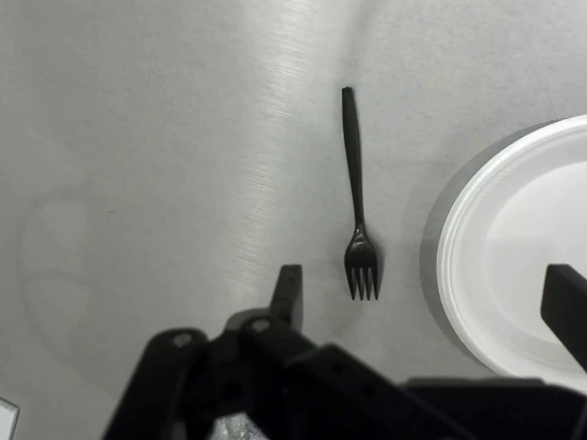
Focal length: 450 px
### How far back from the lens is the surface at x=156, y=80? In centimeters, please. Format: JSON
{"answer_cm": 36.9}

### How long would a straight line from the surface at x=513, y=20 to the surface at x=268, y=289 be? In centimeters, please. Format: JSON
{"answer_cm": 28.6}

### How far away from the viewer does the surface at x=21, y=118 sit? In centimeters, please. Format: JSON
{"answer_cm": 41.1}

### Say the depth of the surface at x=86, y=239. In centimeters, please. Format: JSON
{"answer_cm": 43.7}

